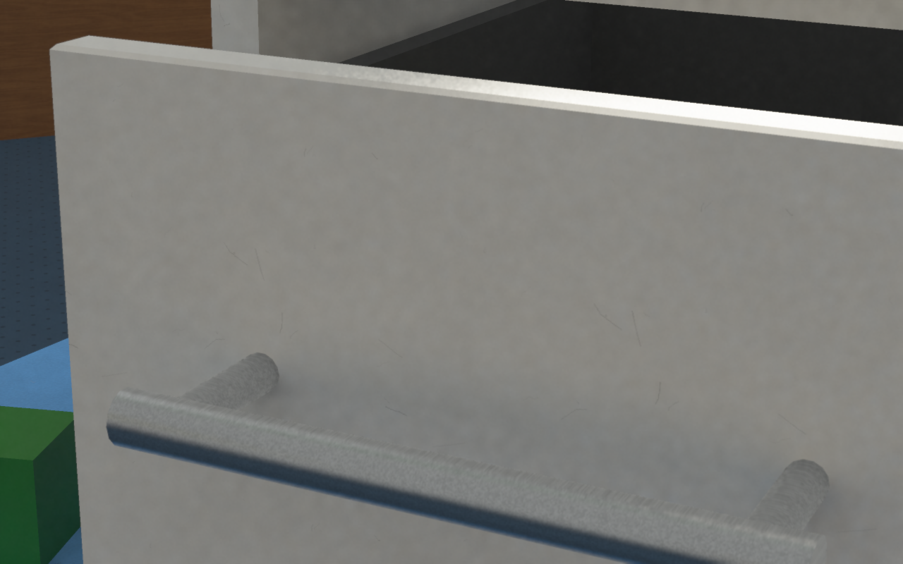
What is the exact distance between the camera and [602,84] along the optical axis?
56.7cm

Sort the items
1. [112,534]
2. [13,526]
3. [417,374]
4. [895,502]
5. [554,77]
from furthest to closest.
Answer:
[554,77], [13,526], [112,534], [417,374], [895,502]

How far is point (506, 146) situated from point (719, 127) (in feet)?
0.126

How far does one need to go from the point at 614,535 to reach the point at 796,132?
0.228 ft

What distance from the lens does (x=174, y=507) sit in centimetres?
35.7

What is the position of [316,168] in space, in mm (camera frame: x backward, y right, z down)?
(-318, -25, -21)

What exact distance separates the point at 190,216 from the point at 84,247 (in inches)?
1.09

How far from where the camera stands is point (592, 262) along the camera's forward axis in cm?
29.8

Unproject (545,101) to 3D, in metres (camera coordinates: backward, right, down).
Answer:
(-0.295, 0.016, -0.030)

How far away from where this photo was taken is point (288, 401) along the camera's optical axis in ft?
1.103

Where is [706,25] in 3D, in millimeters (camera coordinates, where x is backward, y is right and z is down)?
(-546, 79, -80)

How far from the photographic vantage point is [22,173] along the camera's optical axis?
339.1cm

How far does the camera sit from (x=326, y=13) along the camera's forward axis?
443 millimetres

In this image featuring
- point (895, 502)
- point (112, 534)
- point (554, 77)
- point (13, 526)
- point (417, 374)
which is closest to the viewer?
point (895, 502)

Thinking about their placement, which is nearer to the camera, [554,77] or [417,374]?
[417,374]

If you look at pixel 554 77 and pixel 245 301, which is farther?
pixel 554 77

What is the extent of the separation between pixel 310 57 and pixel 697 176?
0.578ft

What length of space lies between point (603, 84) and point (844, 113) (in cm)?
7.9

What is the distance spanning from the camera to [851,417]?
28.5 centimetres

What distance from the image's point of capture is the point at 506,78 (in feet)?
1.667

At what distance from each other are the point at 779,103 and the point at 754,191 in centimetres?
26.9

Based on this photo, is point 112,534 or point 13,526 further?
point 13,526

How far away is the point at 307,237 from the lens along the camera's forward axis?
0.323 meters
